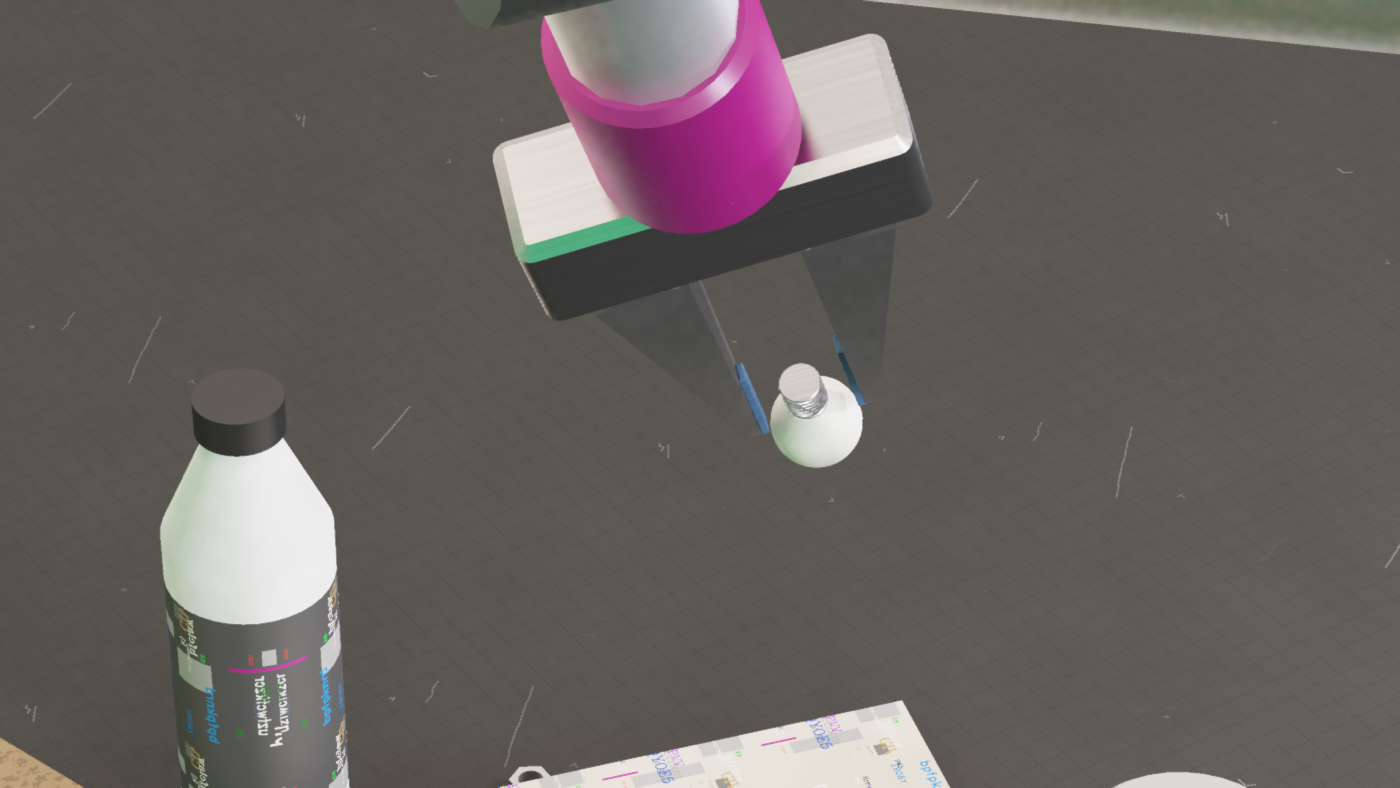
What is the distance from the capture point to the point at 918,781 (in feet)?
5.615

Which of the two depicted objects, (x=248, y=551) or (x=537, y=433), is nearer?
(x=248, y=551)

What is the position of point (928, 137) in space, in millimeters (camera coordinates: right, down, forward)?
(93, -104, 2064)

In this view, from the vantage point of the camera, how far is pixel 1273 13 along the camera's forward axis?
3.021 ft

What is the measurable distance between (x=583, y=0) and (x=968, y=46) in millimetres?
1019

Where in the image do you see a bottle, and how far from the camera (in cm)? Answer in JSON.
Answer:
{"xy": [252, 601], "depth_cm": 164.7}

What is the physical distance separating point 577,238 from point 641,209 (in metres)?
0.024

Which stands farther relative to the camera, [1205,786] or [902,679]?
[902,679]

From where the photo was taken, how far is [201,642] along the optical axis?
5.453 ft

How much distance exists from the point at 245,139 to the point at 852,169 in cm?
86.4

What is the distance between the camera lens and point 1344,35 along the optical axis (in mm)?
912

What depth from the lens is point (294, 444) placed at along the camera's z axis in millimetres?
1902

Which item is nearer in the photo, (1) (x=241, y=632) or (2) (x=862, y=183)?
(2) (x=862, y=183)

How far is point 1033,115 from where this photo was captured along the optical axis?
6.813ft

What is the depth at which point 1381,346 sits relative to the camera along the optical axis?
6.396ft

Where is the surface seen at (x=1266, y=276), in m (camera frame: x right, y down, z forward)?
(0.221, -0.046, 1.986)

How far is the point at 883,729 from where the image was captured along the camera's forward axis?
5.685ft

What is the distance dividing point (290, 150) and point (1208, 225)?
0.371m
